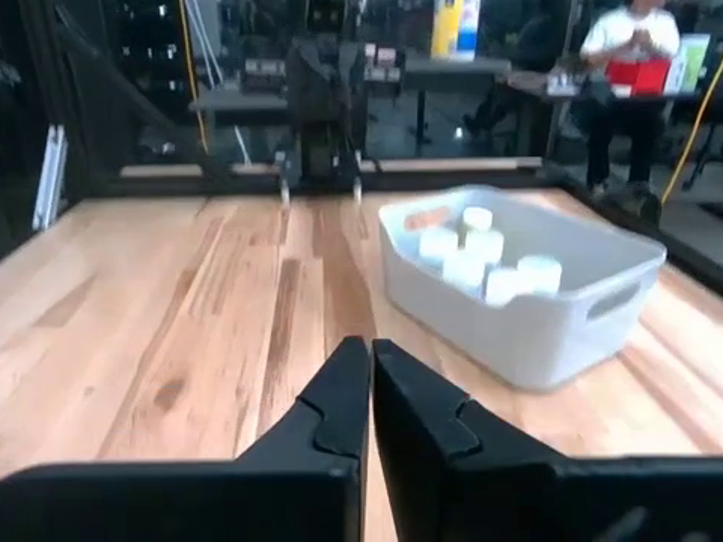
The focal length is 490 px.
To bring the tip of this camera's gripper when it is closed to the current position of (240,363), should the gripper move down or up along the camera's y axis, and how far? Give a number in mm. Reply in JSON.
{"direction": "down", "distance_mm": 53}

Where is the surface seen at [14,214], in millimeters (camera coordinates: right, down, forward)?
(-504, -82, 665)

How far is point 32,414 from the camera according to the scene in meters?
0.316

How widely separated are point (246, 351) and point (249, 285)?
11.8cm

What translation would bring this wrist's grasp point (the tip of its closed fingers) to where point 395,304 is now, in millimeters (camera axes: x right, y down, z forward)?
(28, 12, 342)

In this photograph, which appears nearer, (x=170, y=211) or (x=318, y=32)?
(x=318, y=32)

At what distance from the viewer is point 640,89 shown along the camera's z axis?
2826 mm

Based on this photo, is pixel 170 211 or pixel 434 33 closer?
pixel 170 211

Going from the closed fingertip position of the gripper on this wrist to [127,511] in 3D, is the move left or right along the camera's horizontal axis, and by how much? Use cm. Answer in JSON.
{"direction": "left", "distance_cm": 1.9}

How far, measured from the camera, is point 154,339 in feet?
1.309

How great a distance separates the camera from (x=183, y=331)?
0.411 m

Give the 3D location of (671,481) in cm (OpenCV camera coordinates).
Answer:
(2.2, 1.5, 3.6)

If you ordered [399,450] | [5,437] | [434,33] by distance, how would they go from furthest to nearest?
[434,33] > [5,437] > [399,450]

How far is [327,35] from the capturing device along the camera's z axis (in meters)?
0.529

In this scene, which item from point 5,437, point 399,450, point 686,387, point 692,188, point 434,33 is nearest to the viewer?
point 399,450

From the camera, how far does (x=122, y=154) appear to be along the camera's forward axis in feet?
2.539

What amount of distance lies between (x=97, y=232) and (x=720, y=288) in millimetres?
710

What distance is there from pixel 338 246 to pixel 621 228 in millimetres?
382

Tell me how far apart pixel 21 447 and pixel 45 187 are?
475 millimetres

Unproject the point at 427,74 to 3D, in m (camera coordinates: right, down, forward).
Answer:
(0.177, -0.538, 1.346)

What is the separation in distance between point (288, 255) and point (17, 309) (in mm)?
276

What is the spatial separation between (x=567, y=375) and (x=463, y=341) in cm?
7.7

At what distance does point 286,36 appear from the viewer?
1.706 feet

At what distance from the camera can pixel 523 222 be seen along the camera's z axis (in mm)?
459

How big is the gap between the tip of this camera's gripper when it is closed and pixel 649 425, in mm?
304

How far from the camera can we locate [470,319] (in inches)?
14.59
